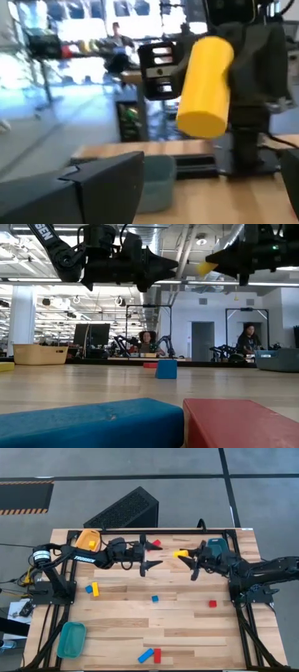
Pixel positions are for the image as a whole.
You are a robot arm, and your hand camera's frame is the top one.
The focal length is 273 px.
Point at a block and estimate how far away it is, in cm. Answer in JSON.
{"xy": [205, 87], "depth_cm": 15.6}
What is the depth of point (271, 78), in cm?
18.9
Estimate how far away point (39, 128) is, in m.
3.259
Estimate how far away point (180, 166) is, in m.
0.566
